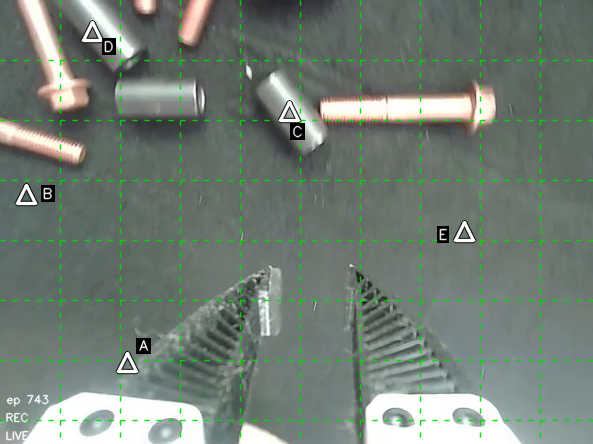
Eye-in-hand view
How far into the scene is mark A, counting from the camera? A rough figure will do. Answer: 234 mm.
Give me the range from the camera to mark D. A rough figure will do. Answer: 171 mm.
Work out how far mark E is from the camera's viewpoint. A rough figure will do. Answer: 213 mm.
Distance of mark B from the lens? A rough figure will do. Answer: 208 mm.
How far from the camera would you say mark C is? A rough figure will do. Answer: 185 mm.
